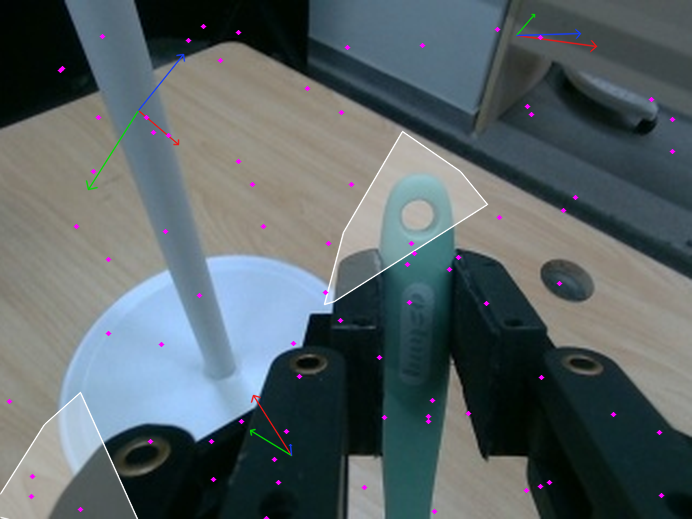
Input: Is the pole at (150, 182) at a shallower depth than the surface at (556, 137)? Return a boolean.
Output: True
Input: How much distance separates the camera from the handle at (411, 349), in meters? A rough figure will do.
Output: 0.11
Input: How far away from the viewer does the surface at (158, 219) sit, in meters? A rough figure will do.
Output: 0.21
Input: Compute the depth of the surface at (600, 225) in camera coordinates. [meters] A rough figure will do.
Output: 1.32
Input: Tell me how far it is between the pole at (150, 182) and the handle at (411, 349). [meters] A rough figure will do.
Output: 0.14
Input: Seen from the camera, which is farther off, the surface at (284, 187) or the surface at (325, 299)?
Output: surface at (284, 187)
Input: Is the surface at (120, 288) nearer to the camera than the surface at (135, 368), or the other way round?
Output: surface at (135, 368)
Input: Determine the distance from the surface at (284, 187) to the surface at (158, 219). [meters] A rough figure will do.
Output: 0.27
